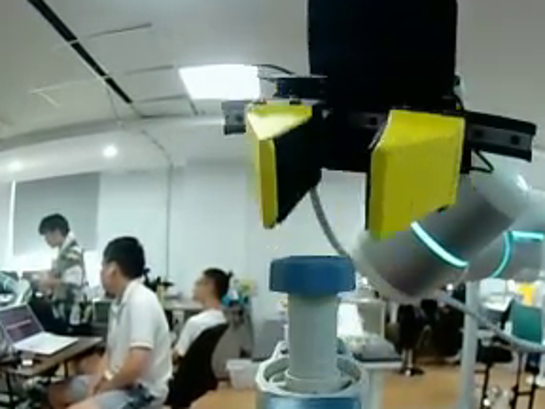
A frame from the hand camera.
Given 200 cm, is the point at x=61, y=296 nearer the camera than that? No.
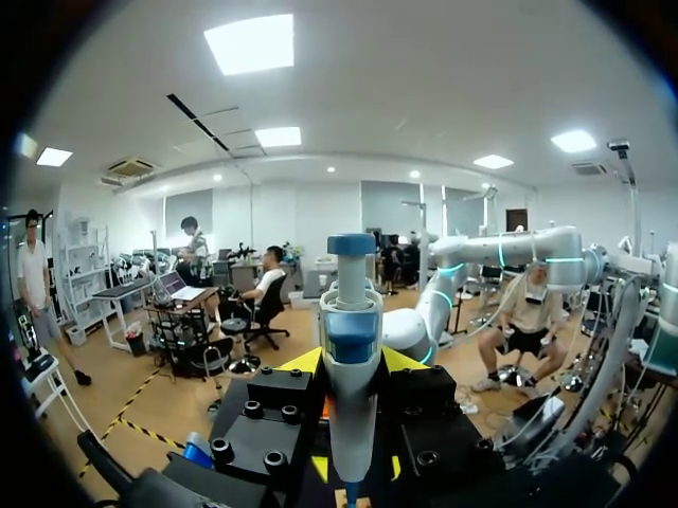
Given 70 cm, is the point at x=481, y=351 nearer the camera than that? No.
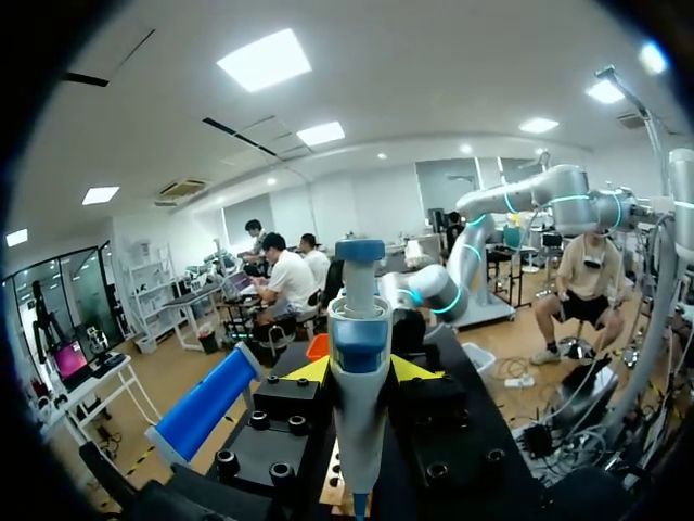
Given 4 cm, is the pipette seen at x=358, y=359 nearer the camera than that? No.
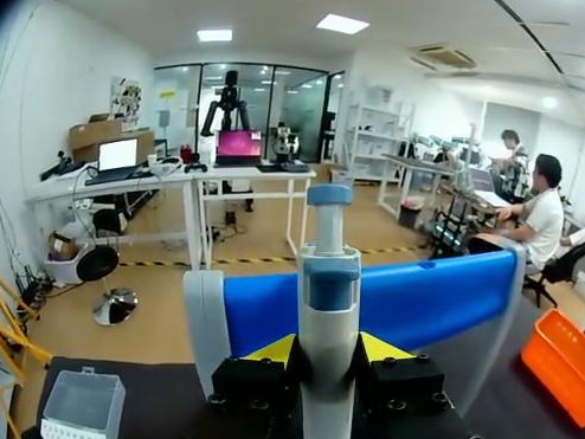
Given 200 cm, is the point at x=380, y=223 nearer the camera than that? No.
